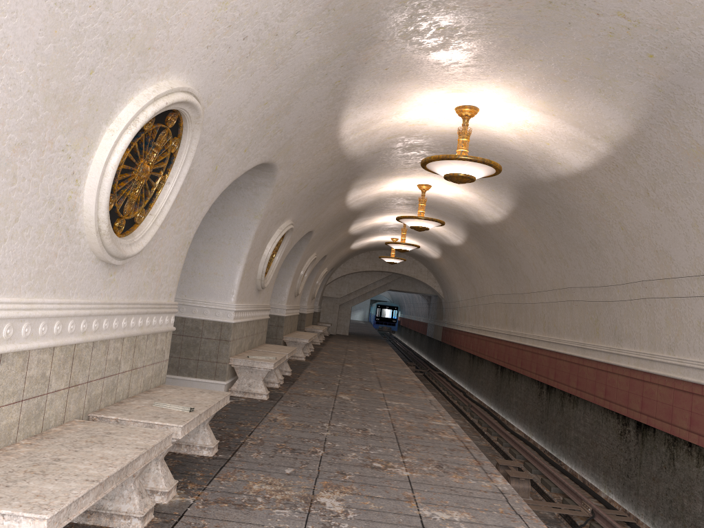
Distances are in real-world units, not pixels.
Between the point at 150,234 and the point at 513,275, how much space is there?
1150 cm

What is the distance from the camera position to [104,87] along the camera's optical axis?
10.1 feet

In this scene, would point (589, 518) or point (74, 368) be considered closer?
point (74, 368)

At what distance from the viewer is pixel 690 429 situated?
6.98 meters

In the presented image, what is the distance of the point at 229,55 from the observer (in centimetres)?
404

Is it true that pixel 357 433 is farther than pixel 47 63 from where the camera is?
Yes

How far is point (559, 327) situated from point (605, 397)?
2.49 metres

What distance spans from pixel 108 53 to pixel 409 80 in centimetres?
417

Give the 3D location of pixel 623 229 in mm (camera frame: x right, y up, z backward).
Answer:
(3647, 458, -8198)

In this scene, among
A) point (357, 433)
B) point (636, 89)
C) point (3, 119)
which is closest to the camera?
point (3, 119)

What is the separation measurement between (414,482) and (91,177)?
136 inches

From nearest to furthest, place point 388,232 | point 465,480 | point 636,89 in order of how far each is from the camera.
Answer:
1. point 465,480
2. point 636,89
3. point 388,232

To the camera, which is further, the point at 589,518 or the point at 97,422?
the point at 589,518

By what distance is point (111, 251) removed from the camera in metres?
3.70

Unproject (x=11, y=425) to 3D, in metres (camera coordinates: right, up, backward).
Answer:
(-1.67, -0.80, -3.00)

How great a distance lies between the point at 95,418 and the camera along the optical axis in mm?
3874

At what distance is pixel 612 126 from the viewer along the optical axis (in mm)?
6618

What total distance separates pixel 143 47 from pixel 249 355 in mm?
6107

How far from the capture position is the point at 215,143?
4.91 meters

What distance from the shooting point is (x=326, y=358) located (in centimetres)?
1543

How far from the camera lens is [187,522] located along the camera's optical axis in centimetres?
359

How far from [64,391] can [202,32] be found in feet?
7.33

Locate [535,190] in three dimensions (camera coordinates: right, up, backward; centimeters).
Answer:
(297, 119, -987)
